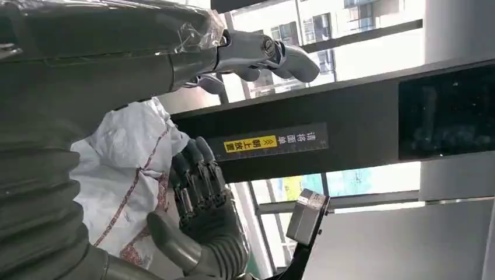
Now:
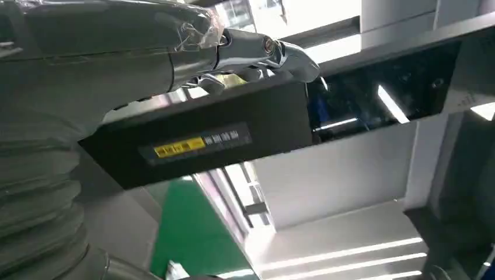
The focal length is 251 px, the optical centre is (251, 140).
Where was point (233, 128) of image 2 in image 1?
[311, 128]
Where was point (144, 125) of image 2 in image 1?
[221, 113]
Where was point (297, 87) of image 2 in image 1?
[391, 87]
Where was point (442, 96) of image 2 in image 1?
out of view
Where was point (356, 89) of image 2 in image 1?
[462, 96]
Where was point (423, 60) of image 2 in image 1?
out of view
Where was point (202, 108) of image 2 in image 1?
[284, 101]
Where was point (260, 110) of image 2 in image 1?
[345, 110]
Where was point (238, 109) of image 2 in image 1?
[321, 107]
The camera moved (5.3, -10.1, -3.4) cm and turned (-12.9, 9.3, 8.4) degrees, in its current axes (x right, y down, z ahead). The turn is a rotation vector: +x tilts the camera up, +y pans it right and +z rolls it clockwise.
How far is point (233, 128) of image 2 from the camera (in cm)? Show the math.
Match in image 1: (311, 128)
Lens distortion: small
With the camera's turn undone = (311, 128) rotated by (12.9, -9.3, -8.4) degrees = (264, 65)
Parallax in y = 65 − 128 = -63 px
Pixels from centre = 65 − 140 = -75 px
Depth = (focal length × move down − pixels from centre × move ahead) / parallax = (251 × (-10.1) − (-75) × (-3.4)) / (-63) = (-2535.1 − 255) / (-63) = -2790.1 / (-63) = 44.3 cm
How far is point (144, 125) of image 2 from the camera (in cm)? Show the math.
Match in image 1: (221, 113)
Lens distortion: small
With the camera's turn undone = (221, 113) rotated by (12.9, -9.3, -8.4) degrees = (167, 60)
Parallax in y = 60 − 125 = -65 px
Pixels from centre = 60 − 140 = -80 px
Depth = (focal length × move down − pixels from centre × move ahead) / parallax = (251 × (-10.1) − (-80) × (-3.4)) / (-65) = (-2535.1 − 272) / (-65) = -2807.1 / (-65) = 43.2 cm
